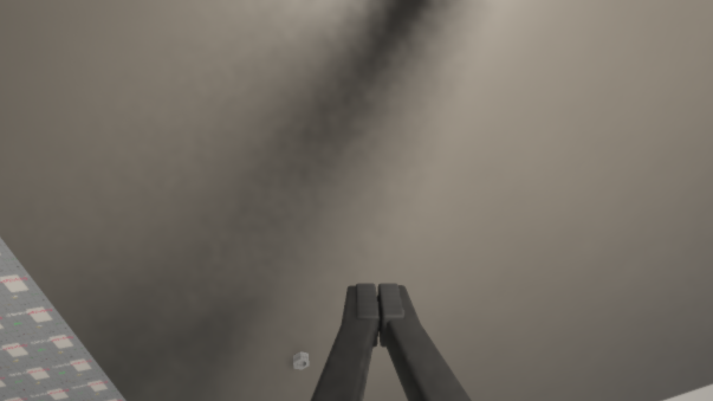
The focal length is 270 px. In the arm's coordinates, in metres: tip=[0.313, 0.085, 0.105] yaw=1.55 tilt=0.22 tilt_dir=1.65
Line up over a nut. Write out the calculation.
Nut: pixel (300, 360)
Going straight down, the gripper lands at: (329, 185)
Error right in the picture ≈ -0.039 m
Error up in the picture ≈ -0.189 m
Picture right, in the arm's axes = (cos(yaw), sin(yaw)) = (cos(1.55), sin(1.55)) = (0.021, 1.000)
Picture up, in the arm's axes = (-sin(yaw), cos(yaw)) = (-1.000, 0.021)
Move = error right × picture right + error up × picture up = -0.039 × (0.021, 1.000) + (-0.189) × (-1.000, 0.021) = (0.188, -0.043) m
Goal = tip + move = (0.313, 0.085) + (0.188, -0.043) = (0.501, 0.042) m
Length of the move = √(0.188² + (-0.043)²) = 0.193 m
Lined up already (within 0.02 m)? 0.193 ≥ 0.02, so no
